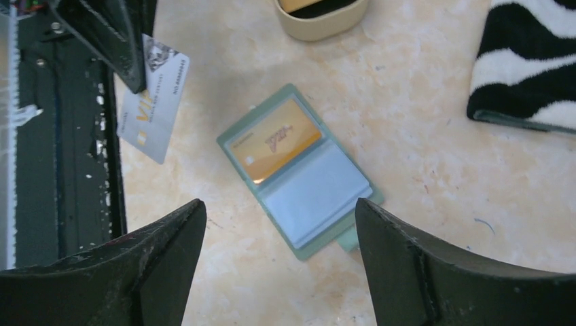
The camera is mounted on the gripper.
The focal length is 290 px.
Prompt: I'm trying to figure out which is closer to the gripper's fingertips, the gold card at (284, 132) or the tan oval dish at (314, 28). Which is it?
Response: gold card

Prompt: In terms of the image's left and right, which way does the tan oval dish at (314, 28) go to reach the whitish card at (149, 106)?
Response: left

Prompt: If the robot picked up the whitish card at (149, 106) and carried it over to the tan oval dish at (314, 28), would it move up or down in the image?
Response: up

